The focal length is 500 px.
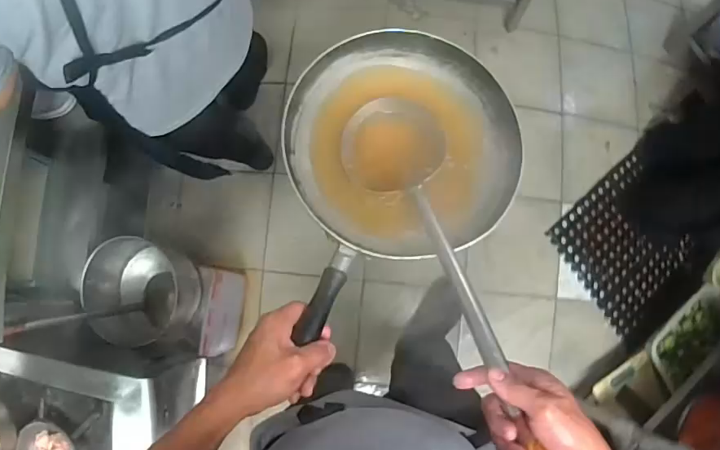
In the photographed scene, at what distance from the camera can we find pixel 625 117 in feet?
5.039

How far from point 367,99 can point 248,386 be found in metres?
0.380

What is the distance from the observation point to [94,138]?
3.573 ft

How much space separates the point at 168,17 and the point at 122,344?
646 mm

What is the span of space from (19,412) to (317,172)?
68.7 centimetres

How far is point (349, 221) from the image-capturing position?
24.57 inches

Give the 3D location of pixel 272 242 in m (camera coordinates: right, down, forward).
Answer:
(-0.264, 0.053, 1.507)

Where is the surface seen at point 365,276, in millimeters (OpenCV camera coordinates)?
(16, 150, 1471)

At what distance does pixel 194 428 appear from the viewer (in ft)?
1.368

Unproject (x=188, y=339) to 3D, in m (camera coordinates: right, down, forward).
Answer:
(-0.394, 0.258, 1.082)

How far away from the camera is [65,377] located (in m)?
0.772

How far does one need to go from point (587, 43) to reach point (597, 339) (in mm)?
1014

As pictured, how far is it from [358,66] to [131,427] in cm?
66.1

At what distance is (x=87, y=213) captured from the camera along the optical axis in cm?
104.4

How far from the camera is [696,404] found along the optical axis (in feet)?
2.950

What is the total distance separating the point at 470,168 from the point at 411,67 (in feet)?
0.501

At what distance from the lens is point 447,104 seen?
0.629 metres

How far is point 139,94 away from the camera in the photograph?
69.4 cm
